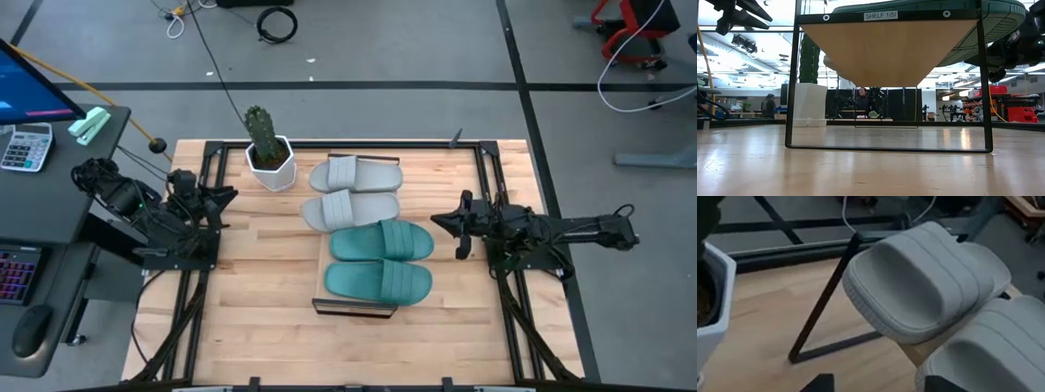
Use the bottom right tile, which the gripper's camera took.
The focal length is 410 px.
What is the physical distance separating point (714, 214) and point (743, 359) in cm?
24.7

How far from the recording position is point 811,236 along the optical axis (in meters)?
2.509

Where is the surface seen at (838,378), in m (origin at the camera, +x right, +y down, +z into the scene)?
(-0.042, 0.107, 0.508)

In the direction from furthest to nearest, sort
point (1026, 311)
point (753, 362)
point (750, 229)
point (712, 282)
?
1. point (750, 229)
2. point (753, 362)
3. point (1026, 311)
4. point (712, 282)

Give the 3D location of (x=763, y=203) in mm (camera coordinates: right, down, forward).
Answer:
(-660, -554, 2507)

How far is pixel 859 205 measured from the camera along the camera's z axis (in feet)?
10.484

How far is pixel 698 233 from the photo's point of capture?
0.246 m

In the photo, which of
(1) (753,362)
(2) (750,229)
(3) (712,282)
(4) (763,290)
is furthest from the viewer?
(2) (750,229)

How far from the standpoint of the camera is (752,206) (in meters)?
2.427

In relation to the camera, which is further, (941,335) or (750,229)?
(750,229)

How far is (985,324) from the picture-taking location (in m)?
0.338

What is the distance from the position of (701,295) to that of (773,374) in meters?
0.176

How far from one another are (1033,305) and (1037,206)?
2.009m

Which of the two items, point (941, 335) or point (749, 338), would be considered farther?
point (749, 338)

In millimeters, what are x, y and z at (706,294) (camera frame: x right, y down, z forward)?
(-128, 0, 311)

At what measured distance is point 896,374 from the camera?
57.3 centimetres

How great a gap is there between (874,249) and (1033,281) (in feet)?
11.895

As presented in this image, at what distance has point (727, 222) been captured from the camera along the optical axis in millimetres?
2185

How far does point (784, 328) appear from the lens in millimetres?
524

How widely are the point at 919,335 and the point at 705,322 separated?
0.549ft

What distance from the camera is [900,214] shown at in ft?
11.091

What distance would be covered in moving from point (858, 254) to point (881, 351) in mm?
246

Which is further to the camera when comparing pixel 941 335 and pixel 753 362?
pixel 753 362
